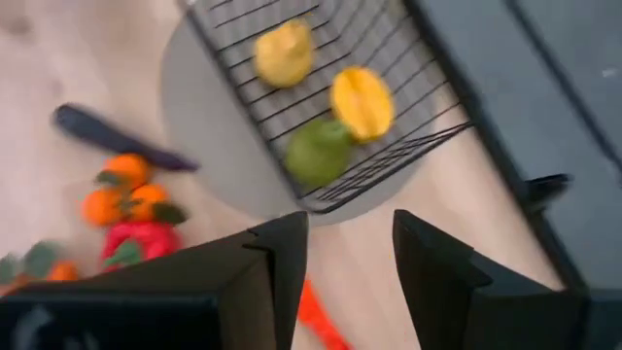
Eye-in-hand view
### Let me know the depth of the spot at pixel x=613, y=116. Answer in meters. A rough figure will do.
1.47m from the camera.

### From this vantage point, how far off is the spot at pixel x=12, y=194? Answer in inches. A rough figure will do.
14in or so.

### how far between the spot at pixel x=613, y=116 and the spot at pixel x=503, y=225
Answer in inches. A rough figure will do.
Somewhere around 62in.

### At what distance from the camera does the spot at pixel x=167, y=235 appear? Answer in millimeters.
About 311mm.

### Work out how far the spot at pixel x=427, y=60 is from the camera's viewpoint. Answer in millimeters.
468mm from the camera.

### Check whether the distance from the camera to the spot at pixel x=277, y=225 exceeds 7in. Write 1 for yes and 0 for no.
0

